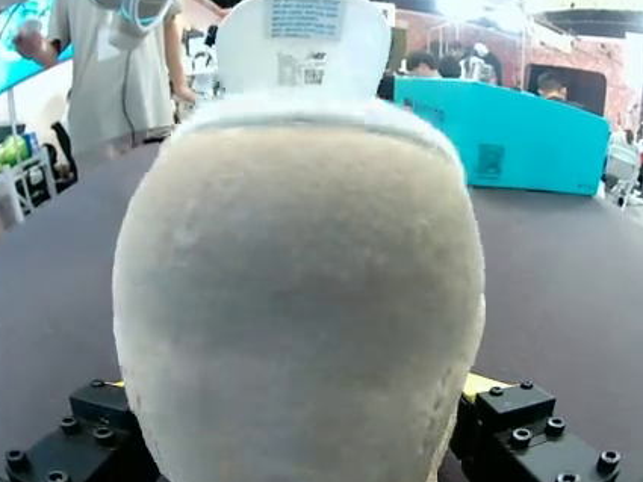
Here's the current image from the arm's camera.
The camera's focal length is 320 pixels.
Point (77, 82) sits 658 millimeters from the camera.
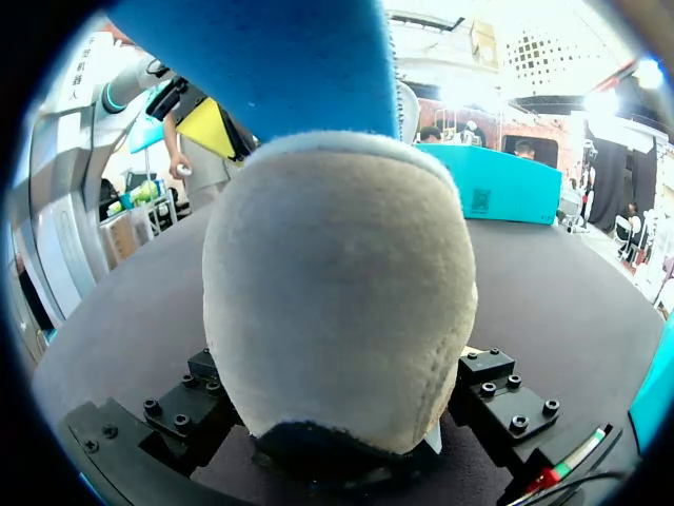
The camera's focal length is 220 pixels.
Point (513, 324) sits 144 millimeters from the camera.
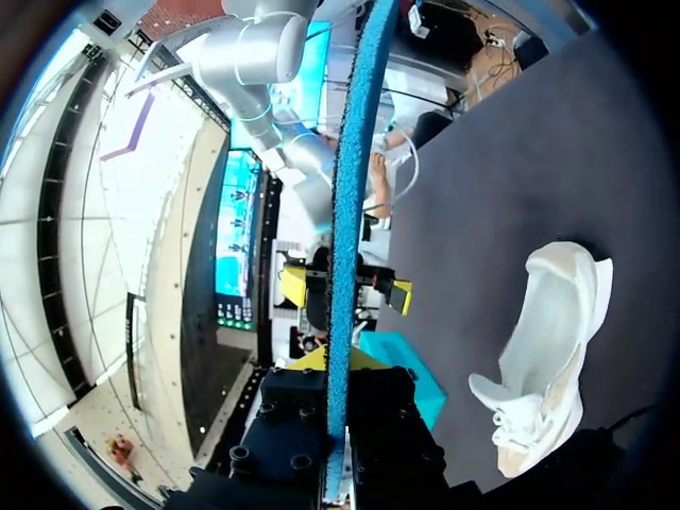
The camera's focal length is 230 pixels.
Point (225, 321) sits 6212 millimeters from the camera.
